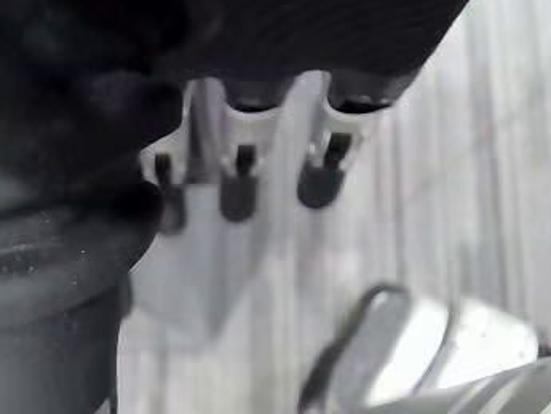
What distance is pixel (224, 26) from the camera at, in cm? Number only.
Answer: 6.6
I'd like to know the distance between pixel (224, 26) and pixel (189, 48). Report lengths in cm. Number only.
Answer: 0.6
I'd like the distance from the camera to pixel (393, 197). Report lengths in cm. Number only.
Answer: 63.5
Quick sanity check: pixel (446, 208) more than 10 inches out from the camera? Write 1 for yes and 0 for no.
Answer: 1
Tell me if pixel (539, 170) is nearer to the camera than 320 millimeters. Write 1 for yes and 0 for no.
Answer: 0
